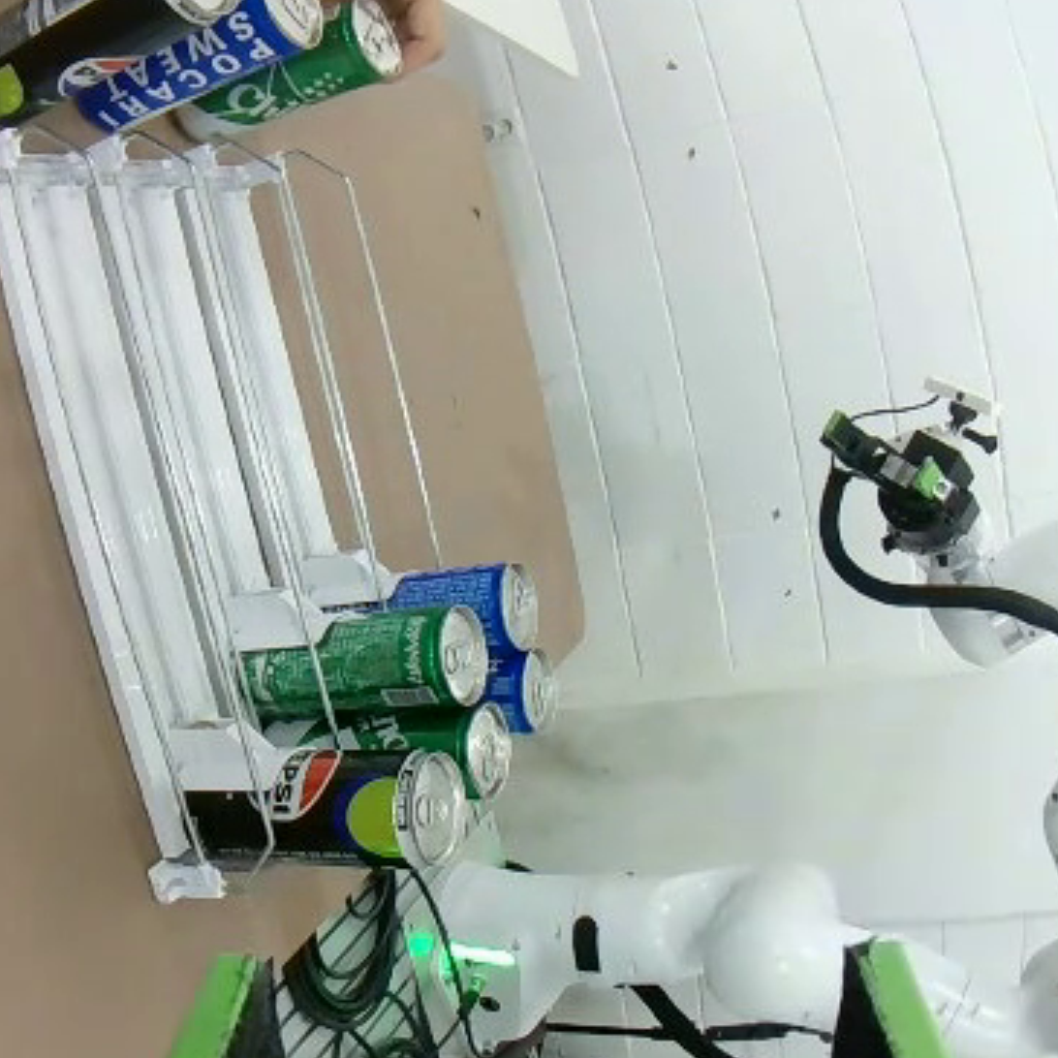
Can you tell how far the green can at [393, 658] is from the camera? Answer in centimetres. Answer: 51.7 centimetres
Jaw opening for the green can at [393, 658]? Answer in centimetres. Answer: 4.6 centimetres
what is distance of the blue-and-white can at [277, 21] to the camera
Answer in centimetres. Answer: 44.5 centimetres
